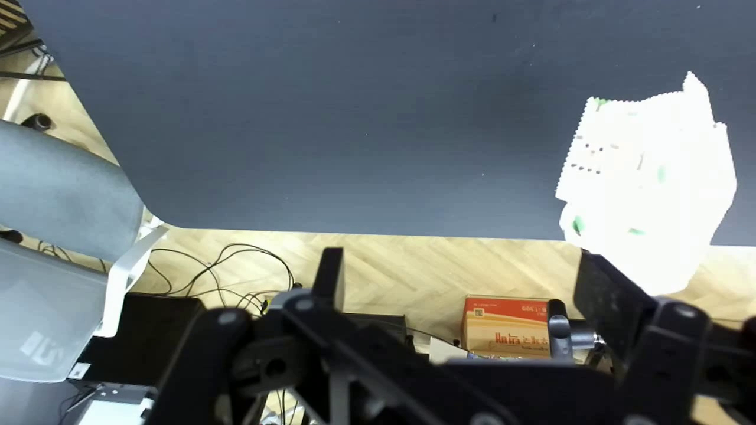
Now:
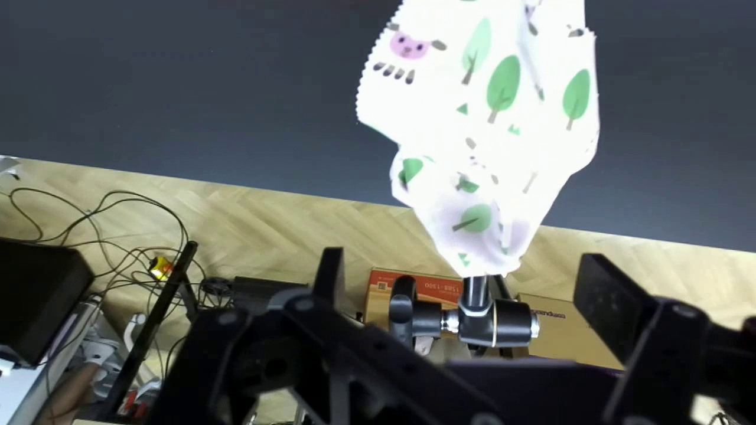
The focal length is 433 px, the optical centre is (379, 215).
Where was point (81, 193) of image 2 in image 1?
[203, 249]
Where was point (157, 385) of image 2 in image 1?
[273, 418]
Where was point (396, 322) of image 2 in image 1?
[557, 338]
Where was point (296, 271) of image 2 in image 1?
[392, 304]
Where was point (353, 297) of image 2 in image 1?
[450, 325]
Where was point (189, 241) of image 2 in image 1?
[294, 283]
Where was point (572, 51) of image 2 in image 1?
[709, 137]
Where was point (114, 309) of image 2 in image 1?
hidden
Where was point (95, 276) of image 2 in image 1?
hidden
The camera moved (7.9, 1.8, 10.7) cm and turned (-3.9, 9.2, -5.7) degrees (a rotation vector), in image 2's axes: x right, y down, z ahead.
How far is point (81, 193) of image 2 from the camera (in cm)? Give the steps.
Match in image 1: (203, 249)
Lens distortion: small
With the camera's turn undone = (203, 249) rotated by (3.9, -9.2, 5.7) degrees = (115, 198)
Shift in x = 115 − 81 = 34 px
Pixels from centre = 115 − 379 = -264 px
Depth = (focal length × move right − pixels from centre × move ahead) ÷ shift = (433 × 7.9 − (-264) × 10.7) ÷ 34 = (3420.7 − (-2824.8)) ÷ 34 = 6245.5 ÷ 34 = 183.7 cm
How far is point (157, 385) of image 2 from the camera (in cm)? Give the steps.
Match in image 1: (273, 418)
Lens distortion: small
With the camera's turn undone = (273, 418) rotated by (3.9, -9.2, 5.7) degrees = (181, 378)
Shift in x = 181 − 157 = 24 px
Pixels from centre = 181 − 379 = -198 px
Depth = (focal length × move right − pixels from centre × move ahead) ÷ shift = (433 × 7.9 − (-198) × 10.7) ÷ 24 = (3420.7 − (-2118.6)) ÷ 24 = 5539.3 ÷ 24 = 230.8 cm
